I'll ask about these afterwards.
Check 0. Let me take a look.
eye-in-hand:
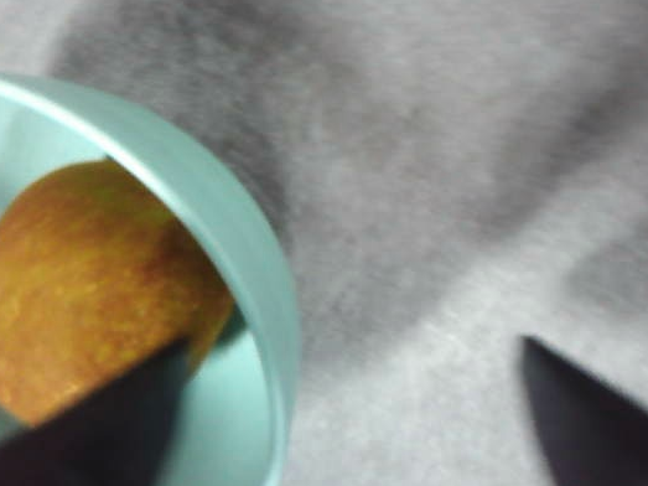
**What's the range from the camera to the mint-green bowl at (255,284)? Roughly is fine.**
Approx. 10 centimetres.

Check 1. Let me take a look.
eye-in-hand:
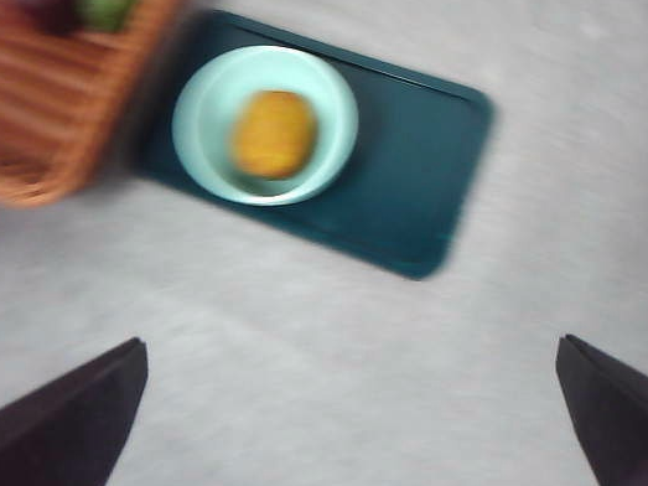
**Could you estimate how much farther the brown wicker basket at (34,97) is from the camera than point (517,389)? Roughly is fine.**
Approx. 9 centimetres.

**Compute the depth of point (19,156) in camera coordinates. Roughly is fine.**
Approx. 46 centimetres.

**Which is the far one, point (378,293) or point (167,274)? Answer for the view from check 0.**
Point (378,293).

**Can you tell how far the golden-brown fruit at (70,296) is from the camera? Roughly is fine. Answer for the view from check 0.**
Approx. 11 centimetres.

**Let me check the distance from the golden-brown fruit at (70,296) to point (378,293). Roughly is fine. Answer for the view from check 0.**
Approx. 7 centimetres.

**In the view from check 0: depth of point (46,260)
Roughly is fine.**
Approx. 11 centimetres.

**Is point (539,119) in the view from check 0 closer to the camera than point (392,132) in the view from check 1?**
Yes.

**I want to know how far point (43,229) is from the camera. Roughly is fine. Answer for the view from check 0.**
Approx. 11 centimetres.

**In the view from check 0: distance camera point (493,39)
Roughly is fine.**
Approx. 12 centimetres.

